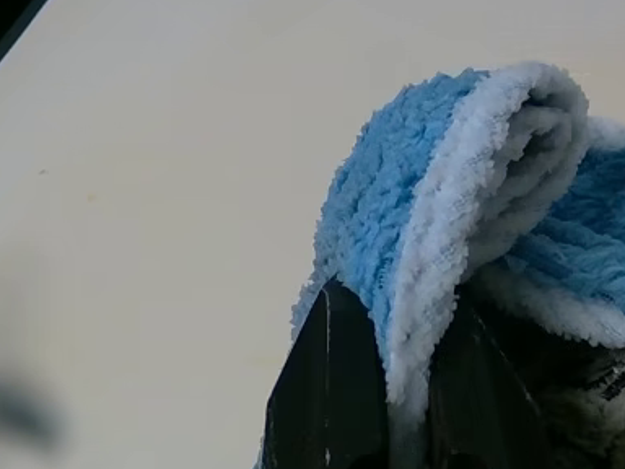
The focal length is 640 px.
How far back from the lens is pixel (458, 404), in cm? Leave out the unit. 8.4
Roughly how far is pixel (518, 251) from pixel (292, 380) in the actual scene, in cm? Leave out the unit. 4.9
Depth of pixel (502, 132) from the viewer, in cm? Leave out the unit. 9.7
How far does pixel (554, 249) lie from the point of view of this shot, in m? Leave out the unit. 0.111
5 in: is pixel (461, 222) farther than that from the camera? No.
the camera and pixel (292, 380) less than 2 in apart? No.
